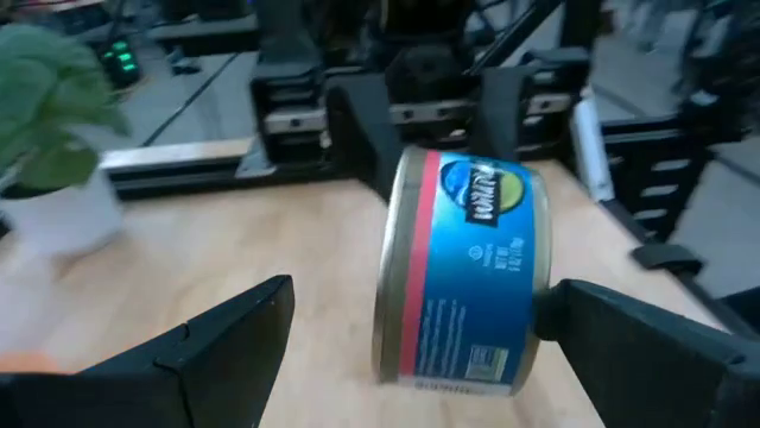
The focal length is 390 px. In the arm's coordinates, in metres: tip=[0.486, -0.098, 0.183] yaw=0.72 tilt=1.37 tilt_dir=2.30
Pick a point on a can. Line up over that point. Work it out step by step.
Can: at (466, 262)
Going straight down, the gripper lands at: (418, 284)
Gap right in the picture ≈ 0.012 m
Gap up in the picture ≈ -0.005 m (measured parallel to the ground, though from here the point appears above the landing spot)
Picture right, in the arm's axes = (cos(yaw), sin(yaw)) = (cos(0.72), sin(0.72)) = (0.752, 0.659)
Picture up, in the arm's axes = (-sin(yaw), cos(yaw)) = (-0.659, 0.752)
Move = gap right × picture right + gap up × picture up = 0.012 × (0.752, 0.659) + (-0.005) × (-0.659, 0.752) = (0.012, 0.004) m
New position = tip + move = (0.486, -0.098) + (0.012, 0.004) = (0.498, -0.094) m
Distance to move = √(0.012² + 0.004²) = 0.013 m
Lined up before the move (within 0.02 m)? 0.013 < 0.02, so yes
